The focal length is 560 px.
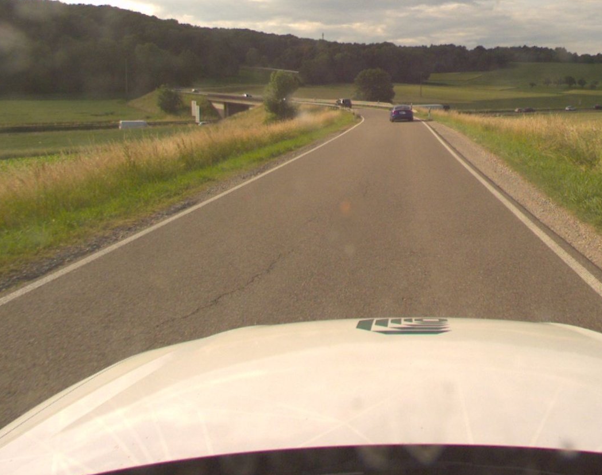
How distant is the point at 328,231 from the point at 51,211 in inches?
194

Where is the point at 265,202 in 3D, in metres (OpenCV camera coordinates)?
(-0.56, -0.60, 9.61)

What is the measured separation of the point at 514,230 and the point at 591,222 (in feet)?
3.80

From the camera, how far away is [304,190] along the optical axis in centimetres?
1052

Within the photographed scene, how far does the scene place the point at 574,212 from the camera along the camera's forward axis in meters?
7.53

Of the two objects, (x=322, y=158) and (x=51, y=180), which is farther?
(x=322, y=158)

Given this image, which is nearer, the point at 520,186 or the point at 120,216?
the point at 120,216

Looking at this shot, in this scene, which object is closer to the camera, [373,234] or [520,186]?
[373,234]

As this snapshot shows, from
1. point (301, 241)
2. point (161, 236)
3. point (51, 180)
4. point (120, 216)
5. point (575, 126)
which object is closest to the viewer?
point (301, 241)

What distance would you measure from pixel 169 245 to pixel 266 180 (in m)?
5.71

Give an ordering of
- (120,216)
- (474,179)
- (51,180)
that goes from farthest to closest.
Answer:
(474,179) → (51,180) → (120,216)

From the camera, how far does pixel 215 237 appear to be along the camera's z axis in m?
7.12

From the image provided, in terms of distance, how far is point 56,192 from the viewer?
1004cm

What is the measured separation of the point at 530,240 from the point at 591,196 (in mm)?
2608

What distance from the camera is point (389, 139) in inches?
985

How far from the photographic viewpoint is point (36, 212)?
9.19m

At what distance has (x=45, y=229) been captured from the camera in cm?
772

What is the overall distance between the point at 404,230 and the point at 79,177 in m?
6.66

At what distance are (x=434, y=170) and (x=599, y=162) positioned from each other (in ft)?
12.9

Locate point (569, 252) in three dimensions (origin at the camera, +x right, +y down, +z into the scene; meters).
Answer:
(2.72, 0.19, 5.46)

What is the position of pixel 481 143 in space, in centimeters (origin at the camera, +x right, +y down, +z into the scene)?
(701, -346, 2073)

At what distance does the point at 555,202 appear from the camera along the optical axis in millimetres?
8501

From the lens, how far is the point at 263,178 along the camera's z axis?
12.7 m
